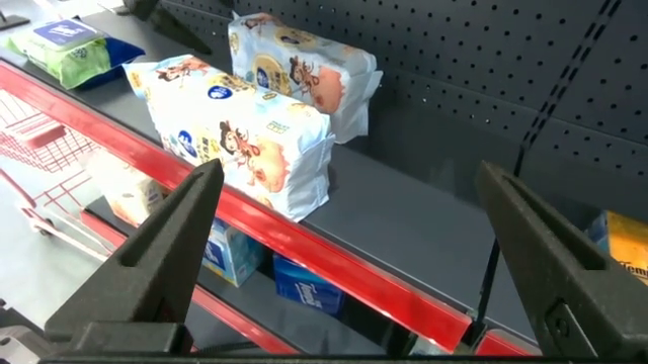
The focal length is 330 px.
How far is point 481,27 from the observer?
41.7 cm

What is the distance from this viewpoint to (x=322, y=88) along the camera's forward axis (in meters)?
0.402

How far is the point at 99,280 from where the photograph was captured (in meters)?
0.072

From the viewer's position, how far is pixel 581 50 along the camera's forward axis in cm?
37.9

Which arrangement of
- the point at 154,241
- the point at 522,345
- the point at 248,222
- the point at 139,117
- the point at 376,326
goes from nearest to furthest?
the point at 154,241
the point at 522,345
the point at 248,222
the point at 139,117
the point at 376,326

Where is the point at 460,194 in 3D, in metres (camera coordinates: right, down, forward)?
(0.163, 0.016, 0.392)

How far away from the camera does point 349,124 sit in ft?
1.420

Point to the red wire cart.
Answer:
(41, 152)

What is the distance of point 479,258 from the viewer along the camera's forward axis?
0.330 m

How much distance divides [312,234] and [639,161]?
1.379 ft

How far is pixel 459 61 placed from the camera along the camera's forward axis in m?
0.455

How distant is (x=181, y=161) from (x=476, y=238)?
1.141 feet

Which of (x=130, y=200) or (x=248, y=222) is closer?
(x=248, y=222)

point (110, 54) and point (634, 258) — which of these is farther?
point (110, 54)

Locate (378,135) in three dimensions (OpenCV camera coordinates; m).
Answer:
(0.078, -0.064, 0.463)

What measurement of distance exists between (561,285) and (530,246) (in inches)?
0.58

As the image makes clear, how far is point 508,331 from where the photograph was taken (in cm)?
27.7

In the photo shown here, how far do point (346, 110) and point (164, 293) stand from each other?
0.357 m
